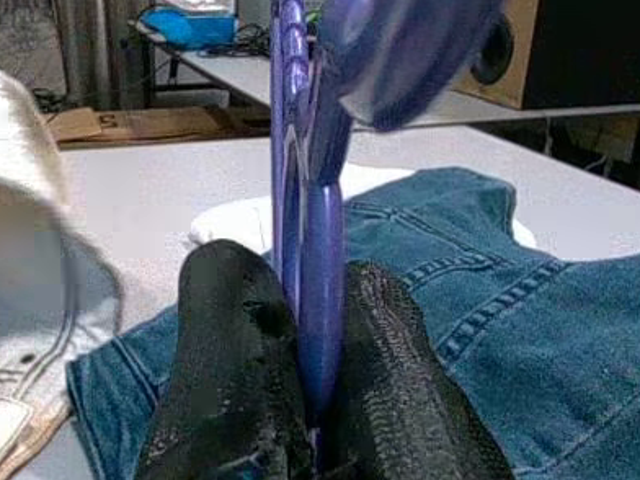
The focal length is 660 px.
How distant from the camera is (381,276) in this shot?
0.082 metres

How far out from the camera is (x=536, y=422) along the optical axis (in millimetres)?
223

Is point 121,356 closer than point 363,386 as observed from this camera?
No

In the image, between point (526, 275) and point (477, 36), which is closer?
point (477, 36)

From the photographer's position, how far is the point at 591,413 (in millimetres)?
222

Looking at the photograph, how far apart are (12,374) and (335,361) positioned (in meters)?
0.299

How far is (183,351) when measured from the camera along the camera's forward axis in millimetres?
70

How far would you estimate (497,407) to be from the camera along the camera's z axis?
0.230 metres

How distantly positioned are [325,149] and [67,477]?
241 mm

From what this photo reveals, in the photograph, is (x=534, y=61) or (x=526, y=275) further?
(x=534, y=61)

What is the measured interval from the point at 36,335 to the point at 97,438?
10.4 centimetres

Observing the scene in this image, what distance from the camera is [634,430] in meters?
0.218

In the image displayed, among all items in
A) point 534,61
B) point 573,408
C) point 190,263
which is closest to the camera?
point 190,263

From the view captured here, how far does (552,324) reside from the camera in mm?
258

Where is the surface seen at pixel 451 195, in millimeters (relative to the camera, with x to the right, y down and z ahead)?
(82, -28, 436)

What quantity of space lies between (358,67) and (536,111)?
996 mm

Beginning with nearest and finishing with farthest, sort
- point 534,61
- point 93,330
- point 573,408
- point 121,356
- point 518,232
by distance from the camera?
point 573,408, point 121,356, point 93,330, point 518,232, point 534,61

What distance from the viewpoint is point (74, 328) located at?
34.6 cm

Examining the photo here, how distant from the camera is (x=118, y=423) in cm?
26.1

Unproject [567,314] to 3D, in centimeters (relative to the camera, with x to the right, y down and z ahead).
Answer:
(9.2, 2.8, 26.5)

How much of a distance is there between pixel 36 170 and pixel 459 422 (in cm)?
26.4

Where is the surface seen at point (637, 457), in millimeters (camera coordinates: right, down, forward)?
(94, 65, 213)
